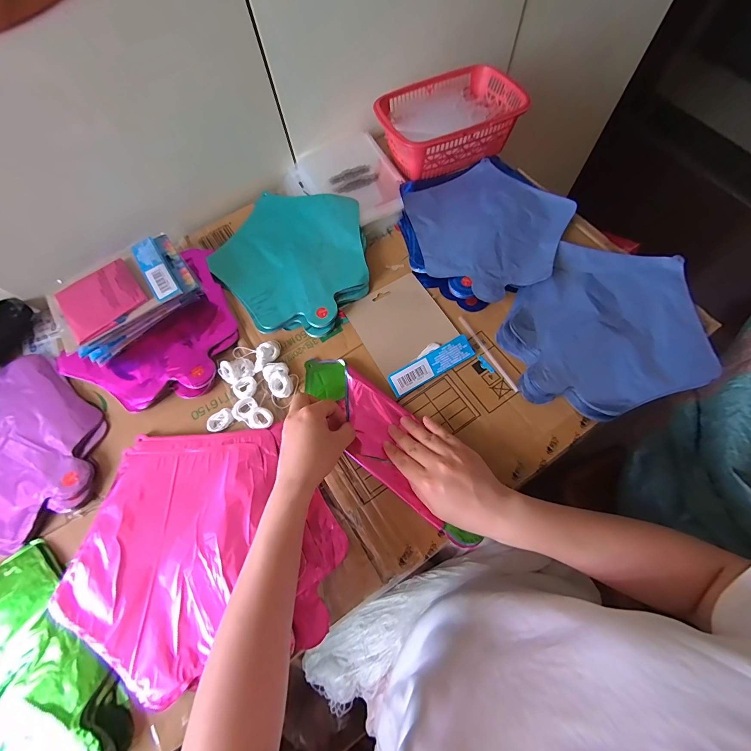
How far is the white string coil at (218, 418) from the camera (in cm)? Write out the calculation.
Endpoints: (206, 429), (232, 414)
True span ≈ 3.7 cm
Span in the image = √((232 − 206)² + (429 − 414)²) = 30 px
Focal length ≈ 340 px
Depth = focal length × true span / span in the image = 340 × 3.7 / 30 = 41.9 cm
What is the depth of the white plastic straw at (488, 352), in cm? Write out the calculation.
Endpoints: (458, 317), (517, 392)
True span ≈ 12.0 cm
Span in the image = √((517 − 458)² + (392 − 317)²) = 95 px
Depth = focal length × true span / span in the image = 340 × 12.0 / 95 = 42.9 cm
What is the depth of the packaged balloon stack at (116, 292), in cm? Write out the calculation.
Endpoints: (73, 335), (186, 263)
True span ≈ 17.8 cm
Span in the image = √((186 − 73)² + (335 − 263)²) = 134 px
Depth = focal length × true span / span in the image = 340 × 17.8 / 134 = 45.2 cm
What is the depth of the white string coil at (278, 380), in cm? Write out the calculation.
Endpoints: (272, 362), (285, 398)
True span ≈ 4.8 cm
Span in the image = √((285 − 272)² + (398 − 362)²) = 38 px
Depth = focal length × true span / span in the image = 340 × 4.8 / 38 = 42.9 cm
